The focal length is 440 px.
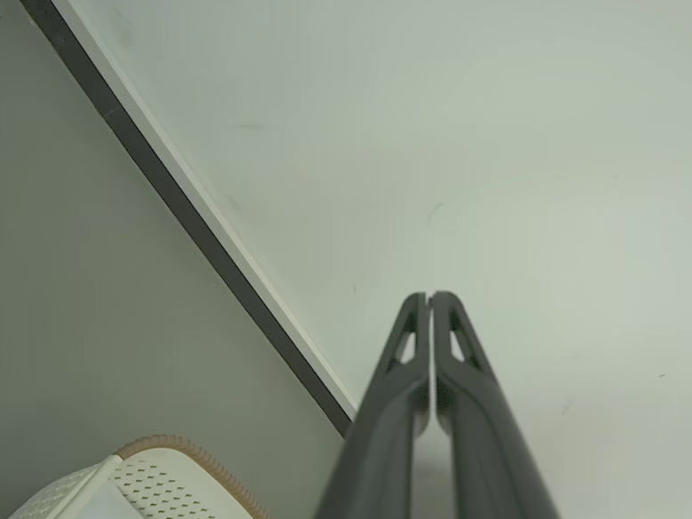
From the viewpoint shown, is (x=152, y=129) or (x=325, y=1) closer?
(x=325, y=1)

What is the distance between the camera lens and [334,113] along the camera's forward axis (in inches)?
22.56

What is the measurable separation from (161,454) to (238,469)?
0.806ft

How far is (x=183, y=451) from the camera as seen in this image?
0.42 metres

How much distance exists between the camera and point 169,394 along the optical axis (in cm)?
60.0

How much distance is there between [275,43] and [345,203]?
217 mm

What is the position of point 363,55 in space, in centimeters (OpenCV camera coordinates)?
(2.2, -24.7, 53.0)

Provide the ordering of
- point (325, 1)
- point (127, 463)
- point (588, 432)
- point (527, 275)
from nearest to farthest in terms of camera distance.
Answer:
point (127, 463)
point (325, 1)
point (527, 275)
point (588, 432)

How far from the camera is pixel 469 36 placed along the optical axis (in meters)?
0.49

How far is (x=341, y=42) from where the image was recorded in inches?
20.93

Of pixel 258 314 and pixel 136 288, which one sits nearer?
pixel 136 288

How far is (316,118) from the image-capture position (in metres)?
0.58

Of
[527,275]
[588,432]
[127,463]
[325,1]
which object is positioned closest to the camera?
[127,463]

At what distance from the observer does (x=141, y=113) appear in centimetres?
64.1

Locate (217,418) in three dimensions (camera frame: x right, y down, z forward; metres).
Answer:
(-0.180, 0.227, 0.646)

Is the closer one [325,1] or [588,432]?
[325,1]

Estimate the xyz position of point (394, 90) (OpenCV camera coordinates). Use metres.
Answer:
(0.060, -0.209, 0.538)

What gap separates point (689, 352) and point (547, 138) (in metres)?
0.41

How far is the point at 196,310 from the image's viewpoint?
0.68 meters

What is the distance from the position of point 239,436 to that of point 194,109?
0.47m

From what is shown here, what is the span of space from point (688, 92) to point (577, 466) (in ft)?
2.17

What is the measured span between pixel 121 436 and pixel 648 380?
2.435 feet

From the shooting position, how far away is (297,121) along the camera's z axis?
23.37 inches
